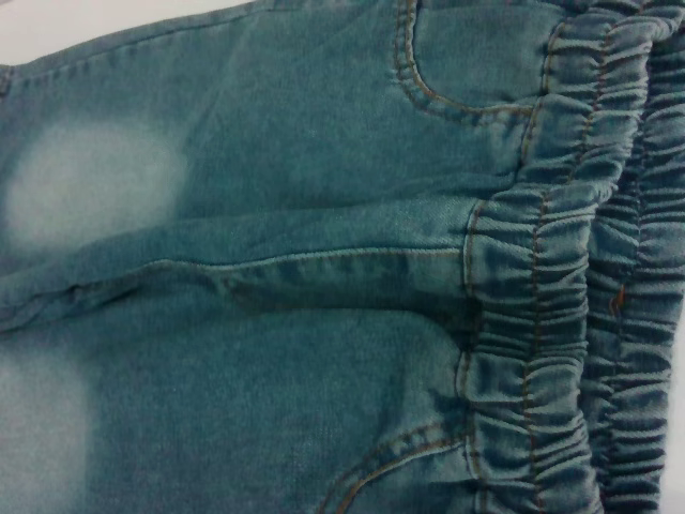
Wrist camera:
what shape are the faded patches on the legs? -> roughly round, with soft edges
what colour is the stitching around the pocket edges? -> it's an orangey brown.
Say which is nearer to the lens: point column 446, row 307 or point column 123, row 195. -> point column 446, row 307
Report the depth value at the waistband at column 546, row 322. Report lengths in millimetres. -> 231 millimetres
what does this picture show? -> it's a close-up of a pair of blue denim pants with a gathered elastic waist and faded patches, lying sideways on a pale surface.
